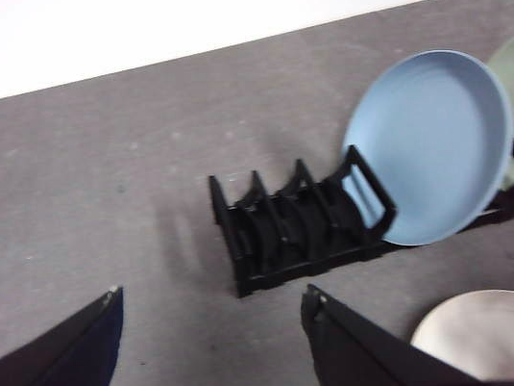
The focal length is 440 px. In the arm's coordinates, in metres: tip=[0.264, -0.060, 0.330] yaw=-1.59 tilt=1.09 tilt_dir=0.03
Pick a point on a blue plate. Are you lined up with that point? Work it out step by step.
Blue plate: pixel (428, 140)
Where the gripper would land, going straight down: below the image
Offset right in the image ≈ 0.210 m
Offset up in the image ≈ 0.301 m
Image right, in the arm's axes = (cos(yaw), sin(yaw)) = (cos(-1.59), sin(-1.59)) = (-0.019, -1.000)
Image up, in the arm's axes = (-sin(yaw), cos(yaw)) = (1.000, -0.019)
Move = offset right × image right + offset up × image up = 0.210 × (-0.019, -1.000) + 0.301 × (1.000, -0.019) = (0.297, -0.216) m
New position = tip + move = (0.264, -0.060) + (0.297, -0.216) = (0.561, -0.276) m
Length of the move = √(0.297² + (-0.216)²) = 0.367 m
Lined up (within 0.02 m)? 0.367 ≥ 0.02, so no
